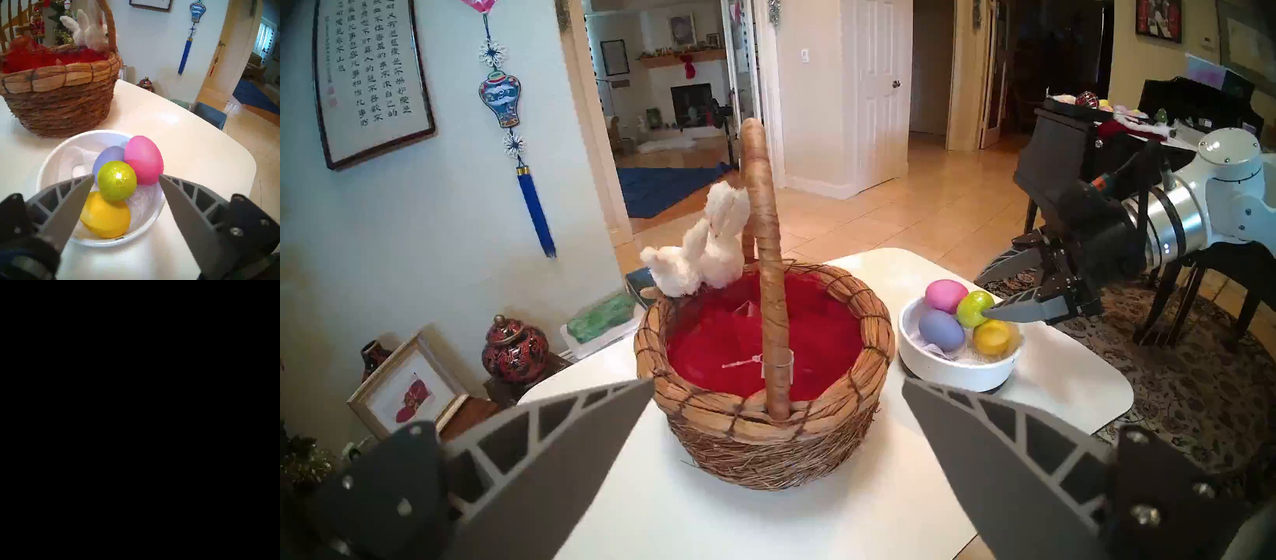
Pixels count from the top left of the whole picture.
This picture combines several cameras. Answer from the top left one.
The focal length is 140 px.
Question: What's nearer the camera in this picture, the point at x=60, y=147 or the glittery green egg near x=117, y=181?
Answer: The glittery green egg near x=117, y=181 is nearer the lens.

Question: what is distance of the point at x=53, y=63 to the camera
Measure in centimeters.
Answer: 28cm, roughly.

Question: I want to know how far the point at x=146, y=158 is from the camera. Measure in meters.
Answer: It's about 0.14m away.

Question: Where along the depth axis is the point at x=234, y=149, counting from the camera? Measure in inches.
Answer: That's 11in.

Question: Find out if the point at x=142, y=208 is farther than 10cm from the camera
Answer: yes

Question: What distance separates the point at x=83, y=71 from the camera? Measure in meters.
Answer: I'd say 0.17m.

